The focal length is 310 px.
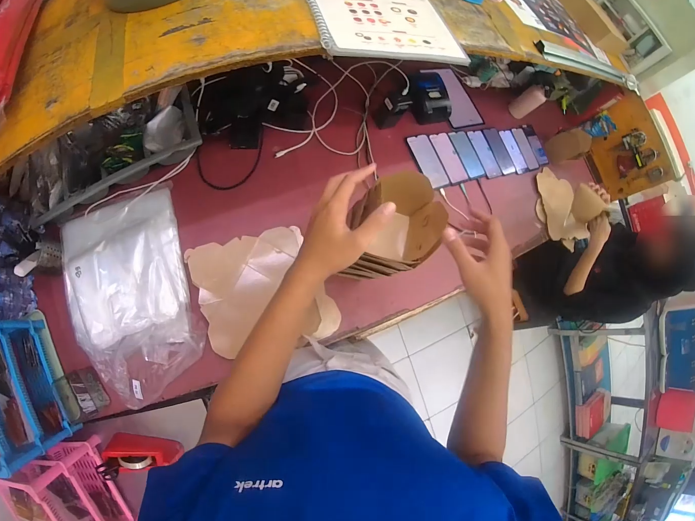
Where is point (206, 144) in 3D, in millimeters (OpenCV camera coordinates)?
(-343, -283, 668)

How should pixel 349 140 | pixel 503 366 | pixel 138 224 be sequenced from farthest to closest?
pixel 349 140
pixel 138 224
pixel 503 366

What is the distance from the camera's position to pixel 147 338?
57.3 cm

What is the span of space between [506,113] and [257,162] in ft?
2.975

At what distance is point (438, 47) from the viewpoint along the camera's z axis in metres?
0.363

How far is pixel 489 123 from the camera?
2.987ft

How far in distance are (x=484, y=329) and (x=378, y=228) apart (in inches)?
7.53

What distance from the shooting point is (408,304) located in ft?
2.439

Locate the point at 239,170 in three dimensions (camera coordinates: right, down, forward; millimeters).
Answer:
(-252, -210, 676)

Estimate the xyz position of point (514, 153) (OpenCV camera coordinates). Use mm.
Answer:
(579, -365, 917)

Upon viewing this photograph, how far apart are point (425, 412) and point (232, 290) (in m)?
1.307

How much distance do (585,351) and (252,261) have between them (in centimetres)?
213.9

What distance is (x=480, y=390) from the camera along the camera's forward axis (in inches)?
14.69

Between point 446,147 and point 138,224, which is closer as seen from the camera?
point 138,224

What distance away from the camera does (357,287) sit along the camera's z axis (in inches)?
27.39

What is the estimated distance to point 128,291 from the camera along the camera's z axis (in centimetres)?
54.7

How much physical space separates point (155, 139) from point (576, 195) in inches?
46.46

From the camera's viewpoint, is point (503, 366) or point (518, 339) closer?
point (503, 366)

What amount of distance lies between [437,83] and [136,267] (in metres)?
0.941

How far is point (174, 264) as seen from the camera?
603 mm

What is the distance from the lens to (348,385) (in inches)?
16.25

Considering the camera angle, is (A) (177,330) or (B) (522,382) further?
(B) (522,382)

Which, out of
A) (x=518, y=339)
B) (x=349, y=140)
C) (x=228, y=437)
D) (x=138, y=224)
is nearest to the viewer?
(x=228, y=437)
